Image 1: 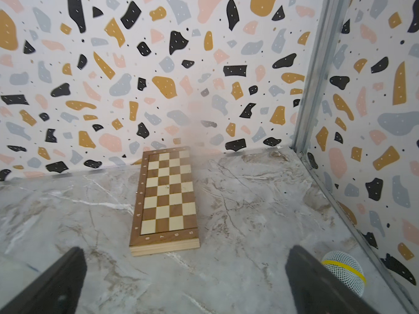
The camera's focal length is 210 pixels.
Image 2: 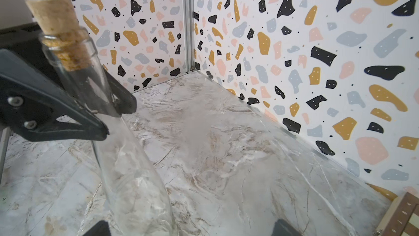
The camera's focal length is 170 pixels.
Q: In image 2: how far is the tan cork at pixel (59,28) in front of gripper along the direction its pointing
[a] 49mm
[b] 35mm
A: a
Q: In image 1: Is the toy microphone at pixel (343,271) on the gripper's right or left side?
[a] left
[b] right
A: b
